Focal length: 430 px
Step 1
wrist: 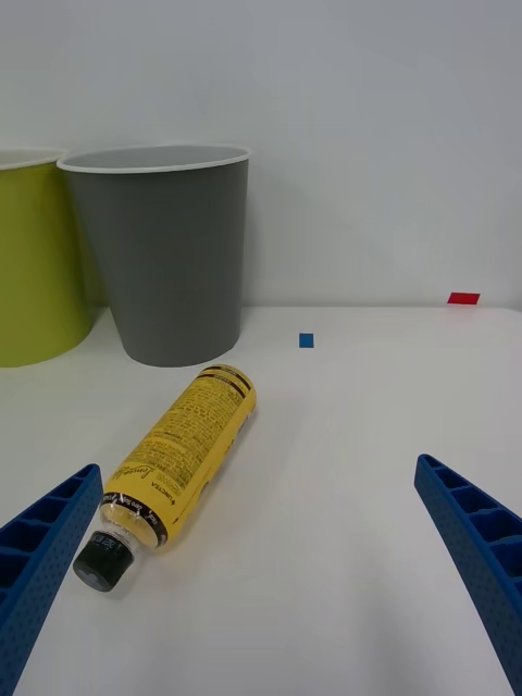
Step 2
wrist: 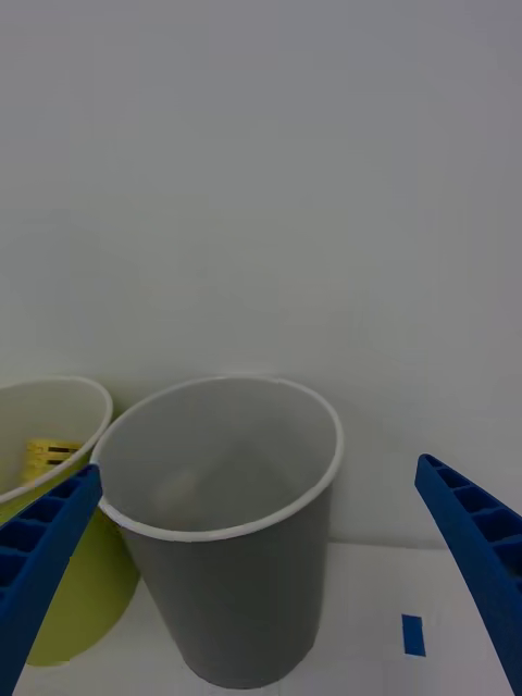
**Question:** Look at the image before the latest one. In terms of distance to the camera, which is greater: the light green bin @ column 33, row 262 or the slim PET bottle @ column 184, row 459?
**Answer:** the light green bin

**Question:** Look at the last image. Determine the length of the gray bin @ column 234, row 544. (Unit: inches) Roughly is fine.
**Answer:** 11 inches

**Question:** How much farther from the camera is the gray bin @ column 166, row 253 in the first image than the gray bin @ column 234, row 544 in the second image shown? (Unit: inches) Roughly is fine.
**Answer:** 6 inches

